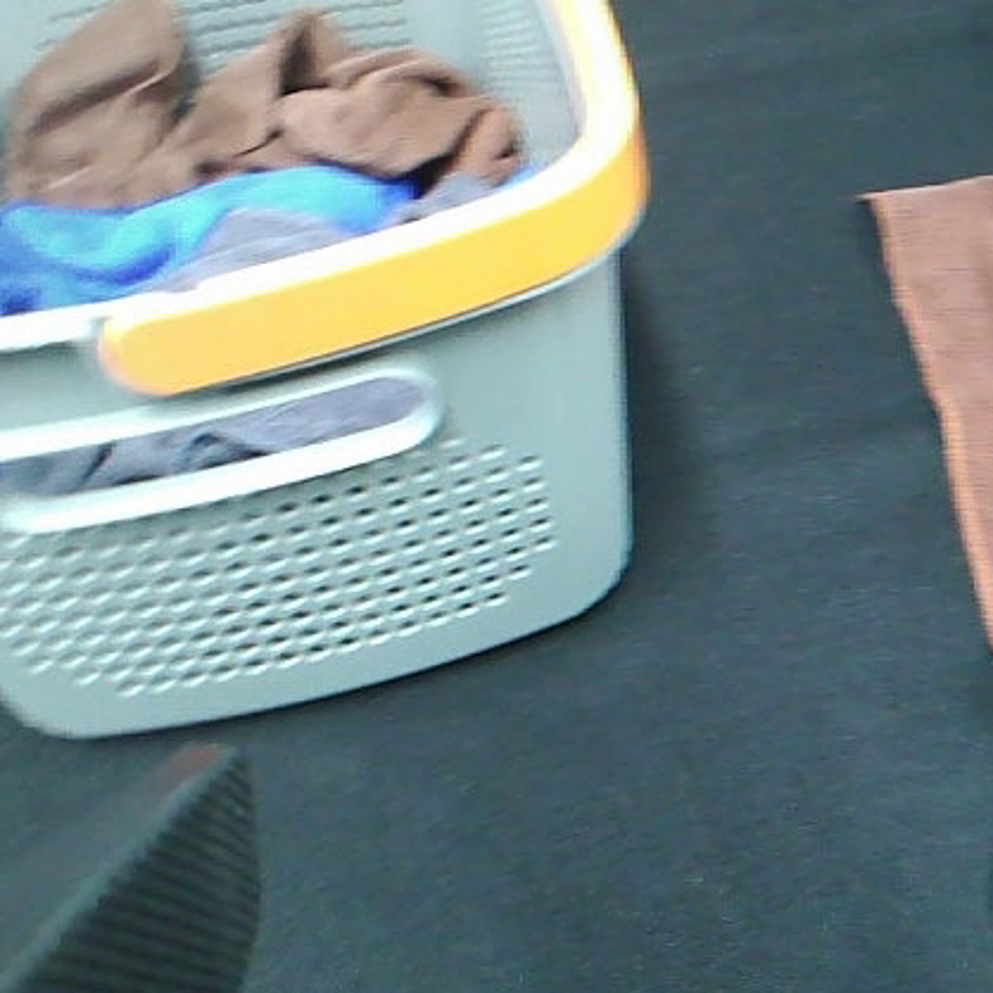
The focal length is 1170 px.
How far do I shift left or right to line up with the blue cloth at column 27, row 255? 23.4 cm to the left
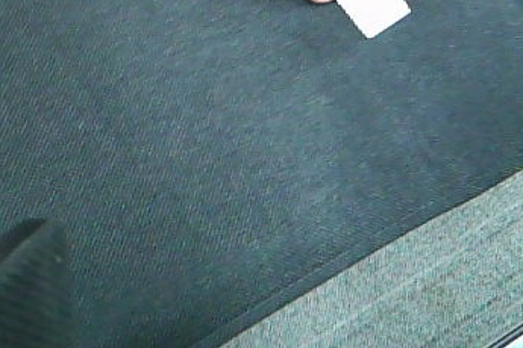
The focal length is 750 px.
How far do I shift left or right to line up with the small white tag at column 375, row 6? 4.3 cm to the right
